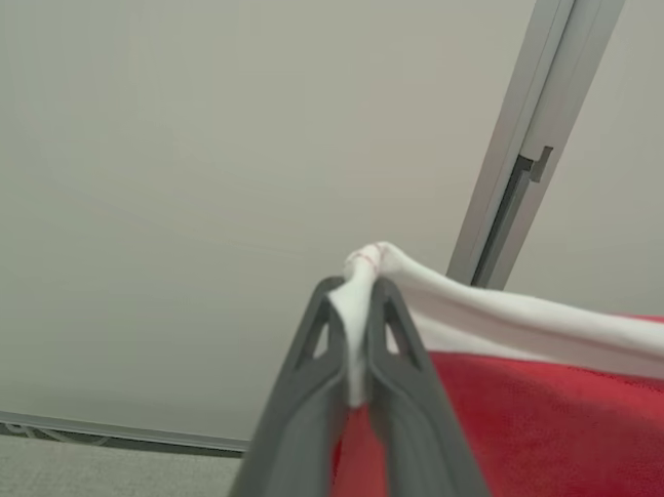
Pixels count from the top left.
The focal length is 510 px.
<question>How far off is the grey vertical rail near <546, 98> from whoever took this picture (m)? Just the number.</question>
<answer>0.408</answer>
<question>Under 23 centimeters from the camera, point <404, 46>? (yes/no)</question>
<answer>No</answer>
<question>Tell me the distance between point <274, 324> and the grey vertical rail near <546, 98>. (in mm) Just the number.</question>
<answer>331</answer>
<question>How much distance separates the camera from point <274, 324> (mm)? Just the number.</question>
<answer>519</answer>
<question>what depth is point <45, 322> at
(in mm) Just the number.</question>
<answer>538</answer>
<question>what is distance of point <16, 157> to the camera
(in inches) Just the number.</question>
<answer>18.1</answer>
